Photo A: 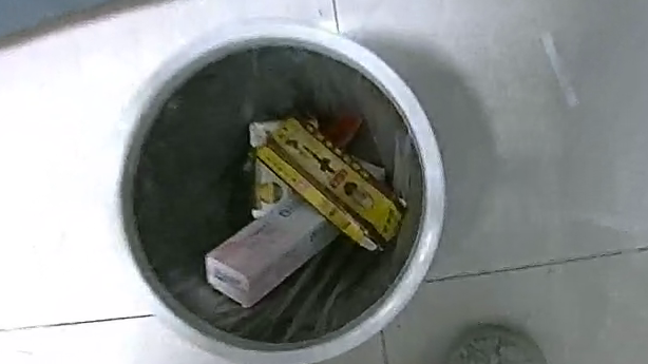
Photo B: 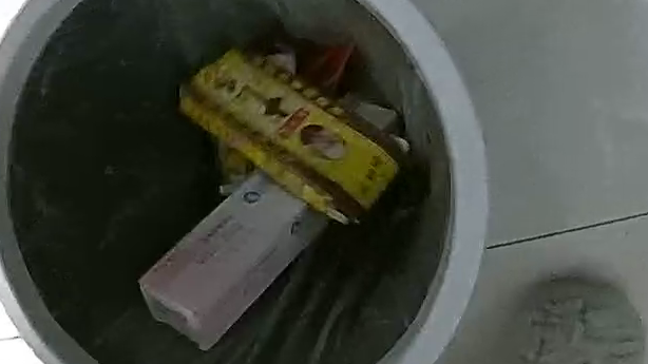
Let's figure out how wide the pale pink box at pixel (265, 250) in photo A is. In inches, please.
I'd estimate 2.3 inches.
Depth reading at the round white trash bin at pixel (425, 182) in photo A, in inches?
Maybe 17.7 inches.
